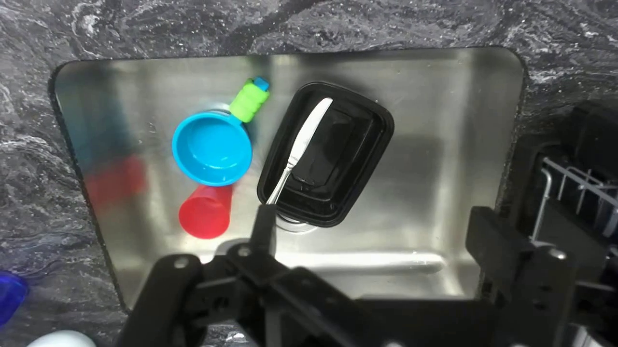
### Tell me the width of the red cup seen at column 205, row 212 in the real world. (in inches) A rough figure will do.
Something like 3 in.

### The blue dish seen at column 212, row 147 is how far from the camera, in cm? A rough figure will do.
The camera is 56 cm from the blue dish seen at column 212, row 147.

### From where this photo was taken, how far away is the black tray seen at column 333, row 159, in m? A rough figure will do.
Approximately 0.58 m.

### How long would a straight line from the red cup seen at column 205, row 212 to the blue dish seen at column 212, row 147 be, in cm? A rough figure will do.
~10 cm

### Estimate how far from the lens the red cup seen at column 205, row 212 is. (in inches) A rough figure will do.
Looks like 22 in.

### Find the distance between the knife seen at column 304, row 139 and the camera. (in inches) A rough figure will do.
Its depth is about 22 in.

